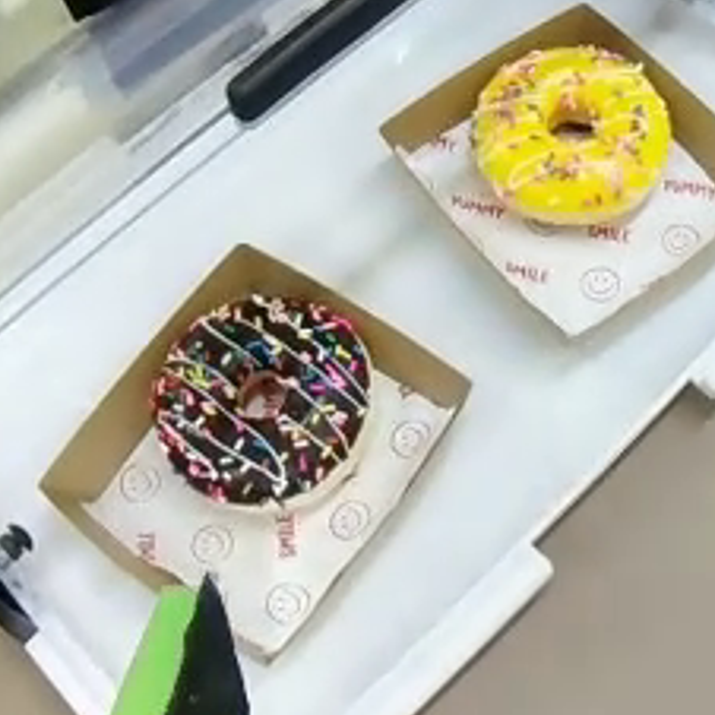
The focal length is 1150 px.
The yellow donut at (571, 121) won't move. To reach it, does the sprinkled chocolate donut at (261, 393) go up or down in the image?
up
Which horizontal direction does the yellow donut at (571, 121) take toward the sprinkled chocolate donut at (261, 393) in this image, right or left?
left
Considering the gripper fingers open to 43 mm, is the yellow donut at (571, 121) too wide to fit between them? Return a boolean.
true
